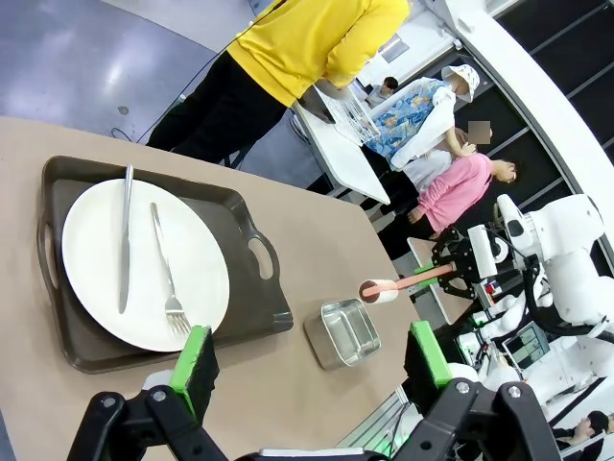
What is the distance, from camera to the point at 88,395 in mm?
290

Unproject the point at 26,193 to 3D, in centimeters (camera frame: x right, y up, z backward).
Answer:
(-35.2, 5.3, -33.6)

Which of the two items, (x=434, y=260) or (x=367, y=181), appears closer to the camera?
(x=434, y=260)

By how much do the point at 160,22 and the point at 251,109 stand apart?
7.720 ft

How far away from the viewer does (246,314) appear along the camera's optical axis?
21.39 inches

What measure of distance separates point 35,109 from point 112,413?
1.88 m

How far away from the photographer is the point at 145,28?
2406 millimetres

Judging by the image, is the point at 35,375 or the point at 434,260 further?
the point at 434,260

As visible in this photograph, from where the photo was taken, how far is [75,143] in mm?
436

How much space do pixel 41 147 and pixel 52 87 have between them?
62.09 inches

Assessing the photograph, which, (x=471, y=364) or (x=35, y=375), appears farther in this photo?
(x=471, y=364)

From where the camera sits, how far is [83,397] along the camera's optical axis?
28.5cm

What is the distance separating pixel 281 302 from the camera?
1.963 ft

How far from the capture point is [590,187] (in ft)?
9.61

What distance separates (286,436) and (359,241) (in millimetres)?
720

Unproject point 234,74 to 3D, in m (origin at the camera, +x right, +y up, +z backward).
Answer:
(-0.244, 0.549, -1.085)

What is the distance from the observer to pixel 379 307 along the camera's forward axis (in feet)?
3.10
